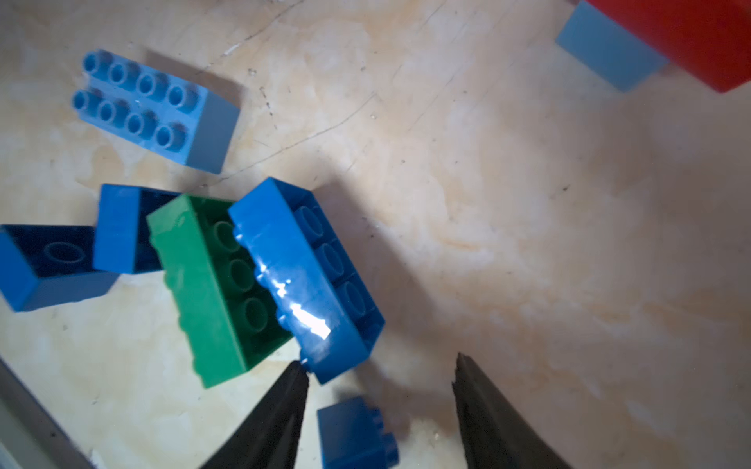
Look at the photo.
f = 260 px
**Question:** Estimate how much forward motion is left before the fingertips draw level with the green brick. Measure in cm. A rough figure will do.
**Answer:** about 1 centimeter

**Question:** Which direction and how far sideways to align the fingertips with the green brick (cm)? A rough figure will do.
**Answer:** left 5 centimeters

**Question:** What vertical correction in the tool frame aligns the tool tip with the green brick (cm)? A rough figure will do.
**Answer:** up 2 centimeters

